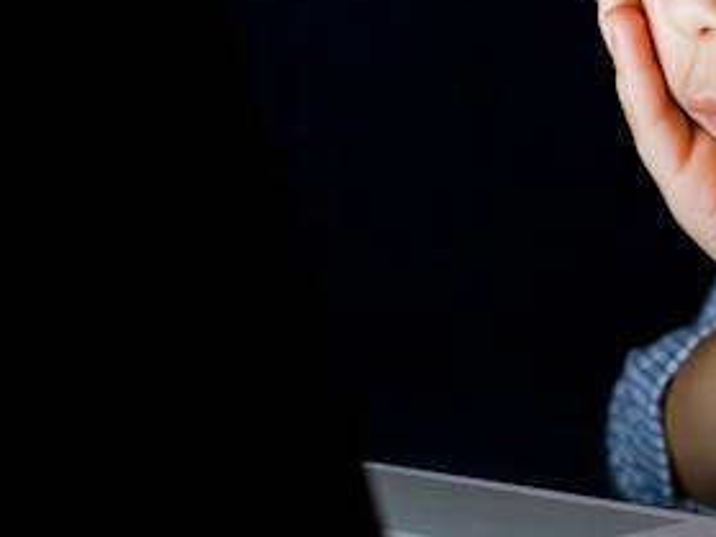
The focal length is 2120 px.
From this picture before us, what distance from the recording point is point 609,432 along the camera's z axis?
1.06 meters

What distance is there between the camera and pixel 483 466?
102 cm

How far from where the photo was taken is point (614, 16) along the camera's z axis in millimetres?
949

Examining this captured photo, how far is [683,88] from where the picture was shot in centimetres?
94

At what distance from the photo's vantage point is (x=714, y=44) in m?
0.88
